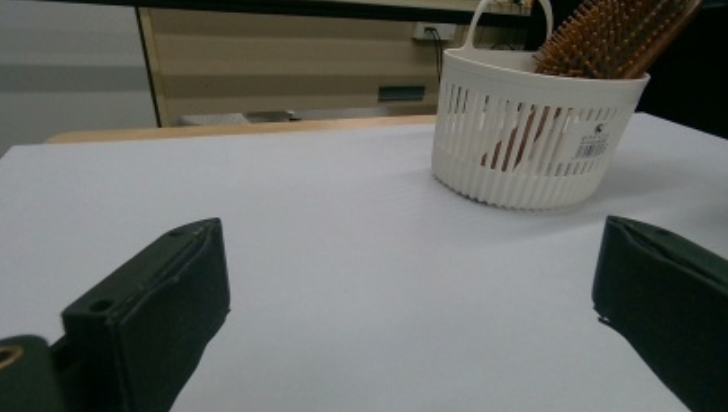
Find the difference in distance from the camera, the surface at (x=79, y=83) versus the surface at (x=516, y=150). Answer in meters. Number only. 0.868
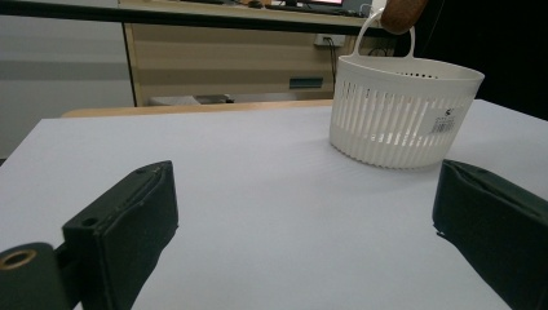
Find the difference in distance from the camera, the surface at (x=529, y=78) versus the surface at (x=34, y=235). Answer in meters. Number only. 0.659
